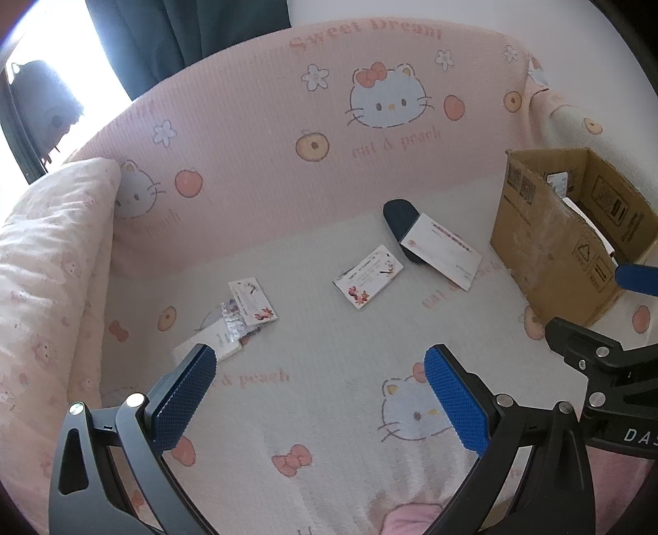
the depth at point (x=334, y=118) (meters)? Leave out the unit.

0.428

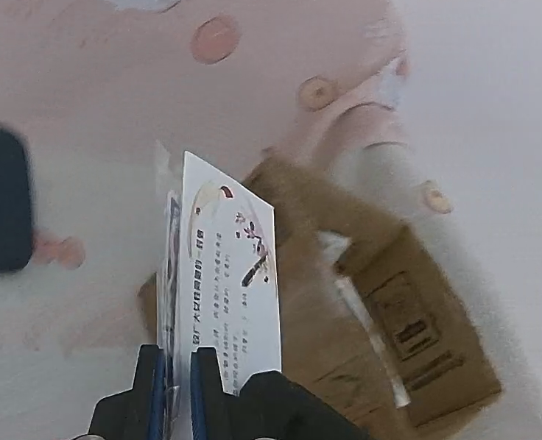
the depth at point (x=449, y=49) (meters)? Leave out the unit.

0.739

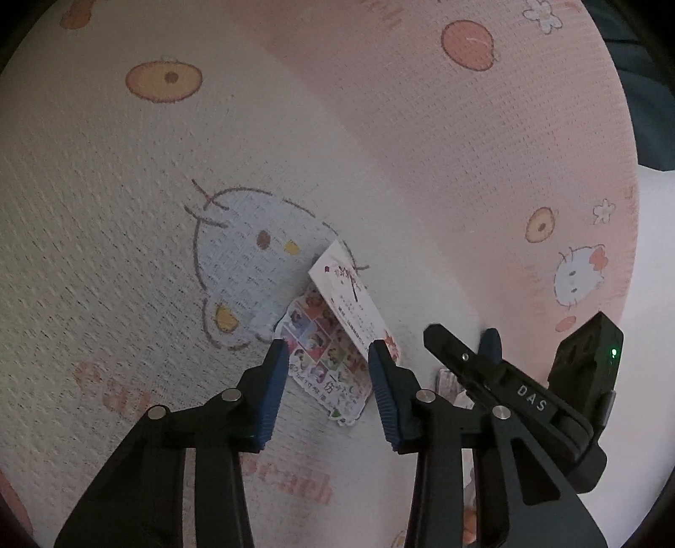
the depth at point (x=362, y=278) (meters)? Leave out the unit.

0.198

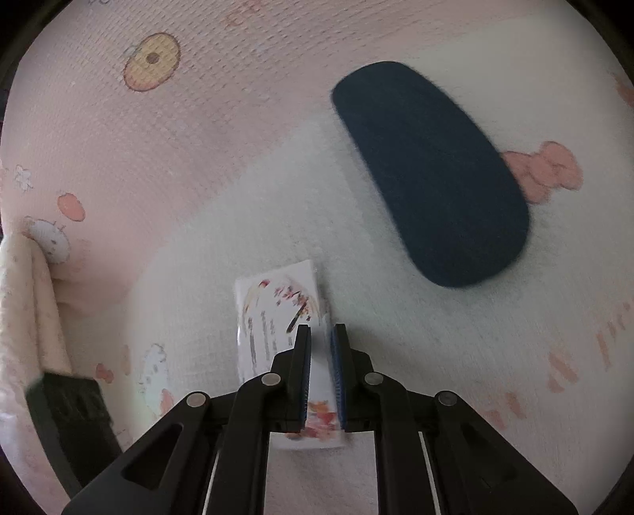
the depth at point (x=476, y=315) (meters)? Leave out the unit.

0.095

